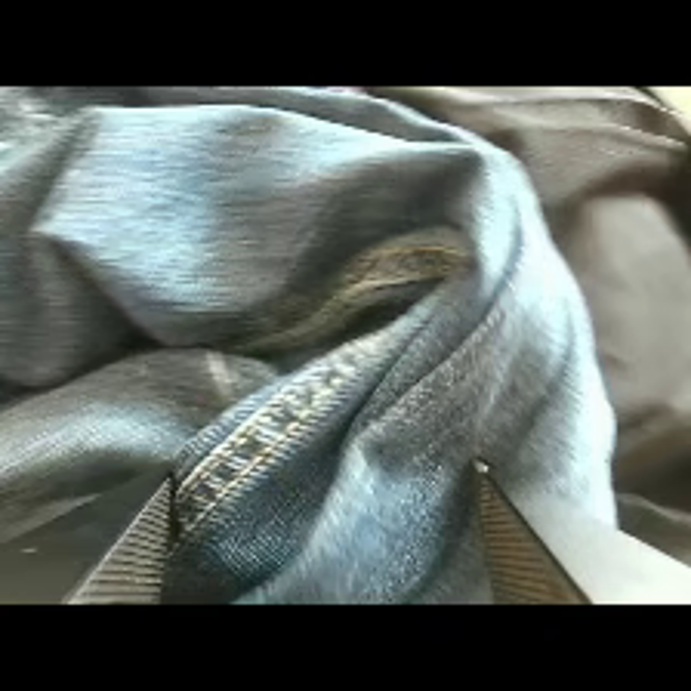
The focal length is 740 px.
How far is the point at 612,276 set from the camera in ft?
0.828

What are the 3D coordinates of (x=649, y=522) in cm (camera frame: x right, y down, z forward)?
(10.4, 5.2, 23.6)

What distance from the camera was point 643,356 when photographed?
0.247 meters

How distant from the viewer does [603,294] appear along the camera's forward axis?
25.2 centimetres

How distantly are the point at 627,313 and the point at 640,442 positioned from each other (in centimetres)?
4.4

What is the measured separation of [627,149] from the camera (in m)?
0.262

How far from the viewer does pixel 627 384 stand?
0.804ft

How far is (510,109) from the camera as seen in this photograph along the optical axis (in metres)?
0.266

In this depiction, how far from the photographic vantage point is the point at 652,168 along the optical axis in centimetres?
26.6

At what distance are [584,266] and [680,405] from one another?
5.6 cm

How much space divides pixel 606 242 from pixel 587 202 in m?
0.016

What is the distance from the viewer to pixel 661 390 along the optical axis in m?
0.246

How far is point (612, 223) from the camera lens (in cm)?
25.9

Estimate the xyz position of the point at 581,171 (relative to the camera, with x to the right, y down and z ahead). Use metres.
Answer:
(0.091, -0.066, 0.261)

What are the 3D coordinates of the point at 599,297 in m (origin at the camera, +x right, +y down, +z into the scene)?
(0.094, -0.021, 0.252)

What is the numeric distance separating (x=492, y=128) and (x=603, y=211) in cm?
4.9

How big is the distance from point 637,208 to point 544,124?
44mm

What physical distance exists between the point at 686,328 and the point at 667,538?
7.2 centimetres
